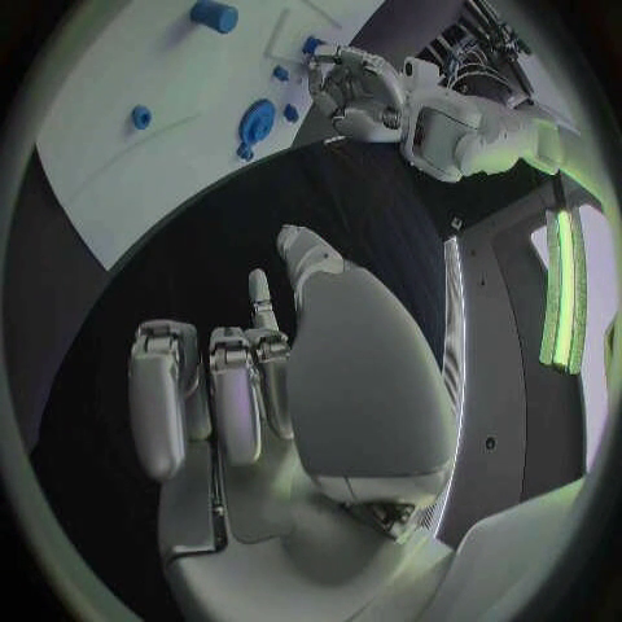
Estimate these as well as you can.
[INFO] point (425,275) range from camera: 50.2 inches
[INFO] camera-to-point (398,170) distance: 59.2 inches
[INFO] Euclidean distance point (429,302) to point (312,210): 44.9 inches
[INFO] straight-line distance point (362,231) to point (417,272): 25.3 inches
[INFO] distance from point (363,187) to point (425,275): 31.8 inches
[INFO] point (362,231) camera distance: 35.9 inches
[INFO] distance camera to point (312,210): 29.4 inches
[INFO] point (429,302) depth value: 48.2 inches
